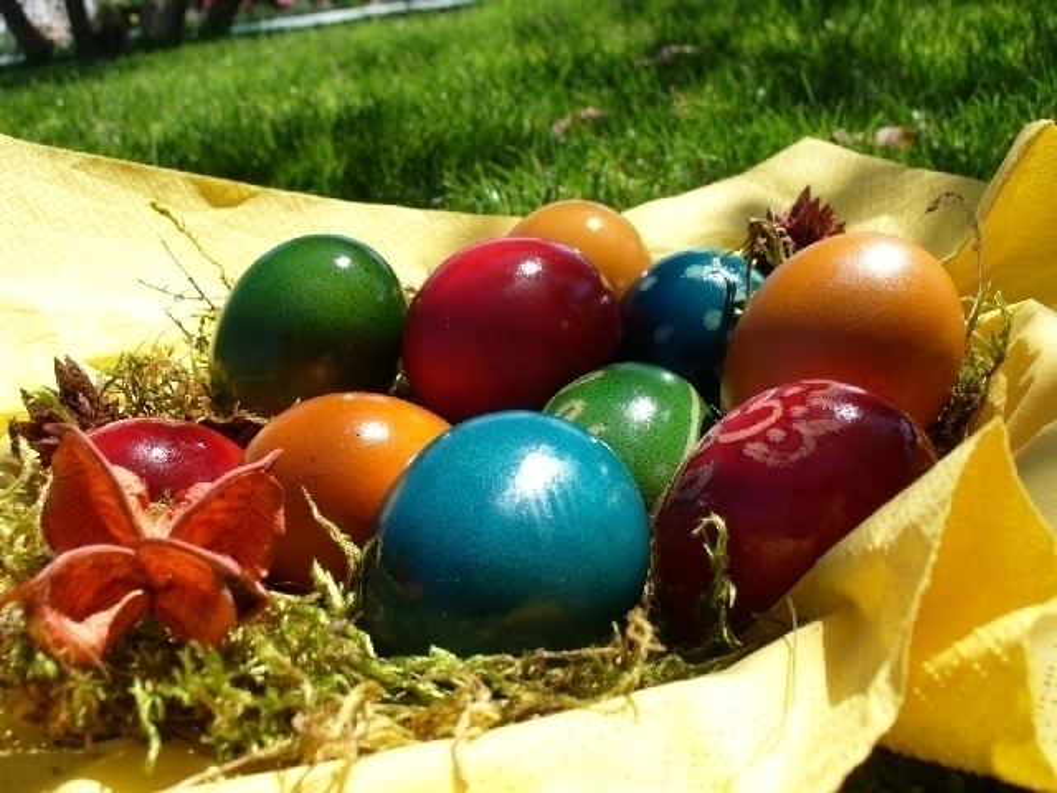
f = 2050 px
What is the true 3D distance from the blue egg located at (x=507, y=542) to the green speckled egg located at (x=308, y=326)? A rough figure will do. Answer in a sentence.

That's roughly 11cm.

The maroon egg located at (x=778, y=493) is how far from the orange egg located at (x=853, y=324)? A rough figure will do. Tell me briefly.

Somewhere around 5cm.

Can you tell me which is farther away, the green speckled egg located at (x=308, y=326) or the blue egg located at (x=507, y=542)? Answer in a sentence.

That would be the green speckled egg.

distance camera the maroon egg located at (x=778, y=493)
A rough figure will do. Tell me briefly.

Depth: 36cm.

